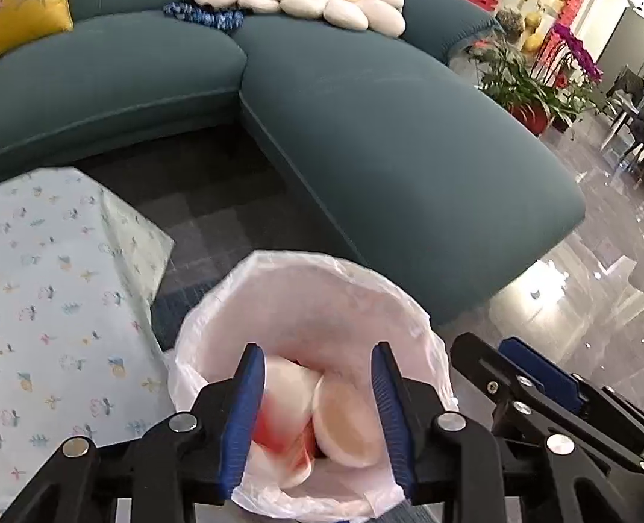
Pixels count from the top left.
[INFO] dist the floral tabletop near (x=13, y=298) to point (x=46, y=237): 8.5 cm.
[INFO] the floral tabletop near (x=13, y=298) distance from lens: 28.2 cm.
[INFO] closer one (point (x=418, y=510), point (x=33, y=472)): Point (x=33, y=472).
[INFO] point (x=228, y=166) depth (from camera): 111.1 cm.
